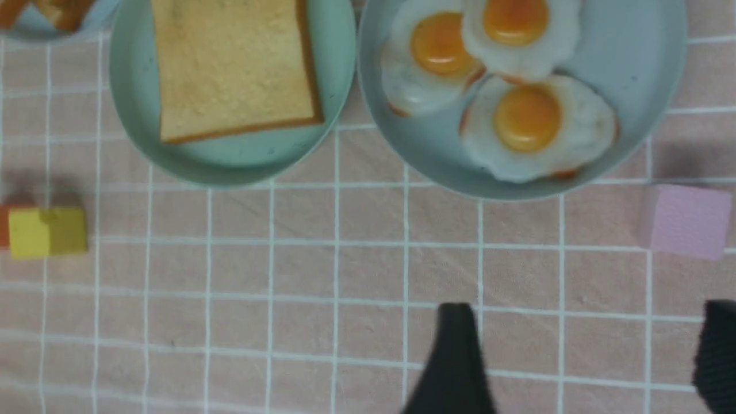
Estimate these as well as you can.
Tell me how far into the scene the fried eggs located at (526, 117) sits, measured from the camera.
About 12.2 inches from the camera.
When you look at this picture and think about how far things are from the camera, which would you say is nearer, the spot at (566, 137) or the spot at (245, 219)?
The spot at (566, 137).
Please tell me the depth of the spot at (236, 179) as seen from the camera.
The spot at (236, 179) sits about 14.2 inches away.
Of the spot at (589, 395) and the spot at (454, 355), which has the smaller depth?
The nearer one is the spot at (454, 355).
Tell me how far into the scene the spot at (371, 285) sits, measured from the camera.
It's 13.6 inches away.
Estimate how far from the lens the spot at (180, 383) is.
15.0 inches from the camera.
How much distance lies between the spot at (236, 179) and the fried eggs located at (526, 117), point to point?
About 7.7 inches, straight-line.
